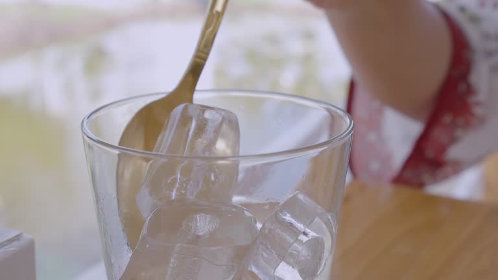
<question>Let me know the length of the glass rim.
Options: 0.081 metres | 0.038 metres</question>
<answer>0.081 metres</answer>
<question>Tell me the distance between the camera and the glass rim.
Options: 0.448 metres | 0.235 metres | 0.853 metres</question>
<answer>0.235 metres</answer>
